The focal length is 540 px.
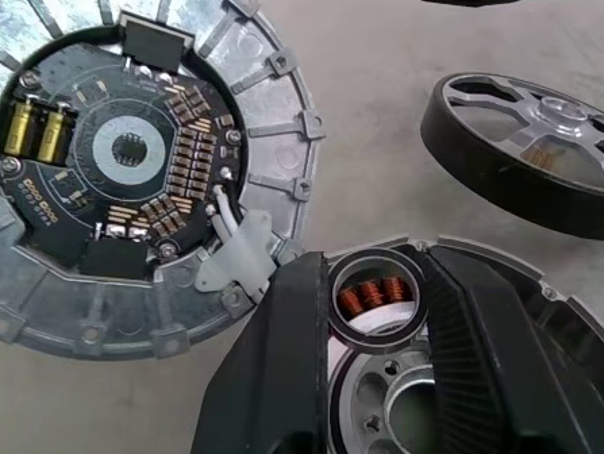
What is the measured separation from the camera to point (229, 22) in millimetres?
118

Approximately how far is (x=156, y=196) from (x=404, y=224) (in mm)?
86

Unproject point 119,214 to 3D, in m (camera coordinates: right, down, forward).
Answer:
(-0.039, -0.003, 0.112)

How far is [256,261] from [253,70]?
1.72 inches

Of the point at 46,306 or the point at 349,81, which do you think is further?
the point at 349,81

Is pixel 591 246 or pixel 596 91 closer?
pixel 591 246

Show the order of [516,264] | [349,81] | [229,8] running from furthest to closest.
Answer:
[349,81] → [516,264] → [229,8]

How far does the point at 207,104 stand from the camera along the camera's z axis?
0.393 feet

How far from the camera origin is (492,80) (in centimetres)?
19.0

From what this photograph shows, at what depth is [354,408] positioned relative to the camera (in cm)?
11.3

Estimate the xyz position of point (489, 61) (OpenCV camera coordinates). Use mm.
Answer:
(83, -73, 230)

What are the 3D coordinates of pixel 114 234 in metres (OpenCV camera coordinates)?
(-0.040, 0.002, 0.112)

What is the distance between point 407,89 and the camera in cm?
21.6

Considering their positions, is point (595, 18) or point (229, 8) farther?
point (595, 18)

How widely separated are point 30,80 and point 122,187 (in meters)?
0.03

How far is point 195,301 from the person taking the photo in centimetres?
11.4

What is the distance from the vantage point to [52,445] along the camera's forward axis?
0.417 feet

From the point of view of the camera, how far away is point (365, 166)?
18.8cm

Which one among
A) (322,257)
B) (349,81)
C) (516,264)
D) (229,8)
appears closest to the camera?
(322,257)

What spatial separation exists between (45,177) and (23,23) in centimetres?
3.0

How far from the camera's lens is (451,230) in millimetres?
170

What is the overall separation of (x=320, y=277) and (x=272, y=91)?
0.06 meters

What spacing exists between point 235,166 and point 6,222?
48mm
